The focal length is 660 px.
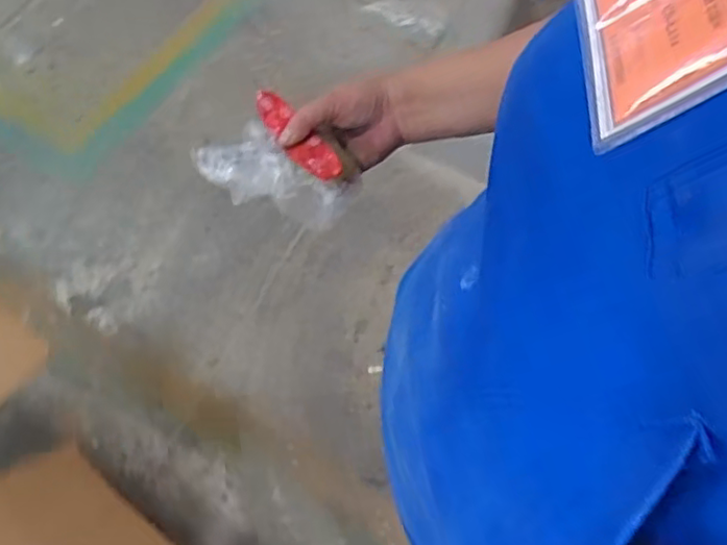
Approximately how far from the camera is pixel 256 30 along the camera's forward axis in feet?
5.493

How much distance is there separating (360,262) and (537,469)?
1258mm

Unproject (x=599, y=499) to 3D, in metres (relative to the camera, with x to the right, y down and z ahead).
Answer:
(0.059, 0.058, 0.178)

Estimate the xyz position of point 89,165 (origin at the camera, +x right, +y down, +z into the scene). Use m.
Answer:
(-0.671, -0.262, 1.548)

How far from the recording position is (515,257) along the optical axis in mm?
270

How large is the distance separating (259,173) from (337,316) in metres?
0.883

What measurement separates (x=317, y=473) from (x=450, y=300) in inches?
42.02

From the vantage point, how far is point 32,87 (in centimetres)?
168.9

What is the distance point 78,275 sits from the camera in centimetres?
146.6

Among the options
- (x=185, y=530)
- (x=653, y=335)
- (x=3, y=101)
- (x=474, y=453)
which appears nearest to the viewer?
(x=653, y=335)

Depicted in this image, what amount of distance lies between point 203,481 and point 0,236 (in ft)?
2.394

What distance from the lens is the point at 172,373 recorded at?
136.2cm

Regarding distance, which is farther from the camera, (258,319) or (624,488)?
(258,319)

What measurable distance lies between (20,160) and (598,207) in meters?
1.623

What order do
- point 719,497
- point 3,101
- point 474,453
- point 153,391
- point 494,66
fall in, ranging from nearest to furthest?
point 719,497
point 474,453
point 494,66
point 153,391
point 3,101

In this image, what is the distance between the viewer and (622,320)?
207mm

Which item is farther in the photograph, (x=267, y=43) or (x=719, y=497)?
(x=267, y=43)

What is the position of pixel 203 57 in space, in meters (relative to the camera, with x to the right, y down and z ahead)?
(-0.394, -0.530, 1.573)

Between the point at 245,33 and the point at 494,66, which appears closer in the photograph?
the point at 494,66

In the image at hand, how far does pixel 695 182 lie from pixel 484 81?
0.346 m

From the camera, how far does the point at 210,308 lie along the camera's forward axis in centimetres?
143.0

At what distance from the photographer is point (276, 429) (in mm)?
1339

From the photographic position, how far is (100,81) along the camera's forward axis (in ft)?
5.445
